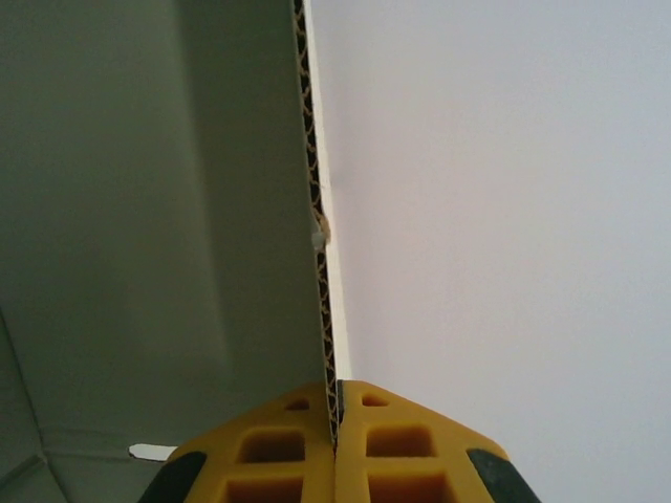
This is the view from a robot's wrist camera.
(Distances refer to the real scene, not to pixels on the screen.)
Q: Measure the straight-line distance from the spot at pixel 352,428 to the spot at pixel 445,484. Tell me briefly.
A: The distance is about 1.8 centimeters.
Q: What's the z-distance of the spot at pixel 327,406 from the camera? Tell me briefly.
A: 8.0 centimeters from the camera.
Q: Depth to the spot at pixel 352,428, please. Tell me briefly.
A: Depth: 7.1 centimeters.
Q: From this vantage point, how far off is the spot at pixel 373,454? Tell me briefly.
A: 7.3 centimeters or so.
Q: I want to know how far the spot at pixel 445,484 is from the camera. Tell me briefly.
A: Estimated at 5.8 centimeters.
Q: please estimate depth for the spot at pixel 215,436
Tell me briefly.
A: That's 6.9 centimeters.
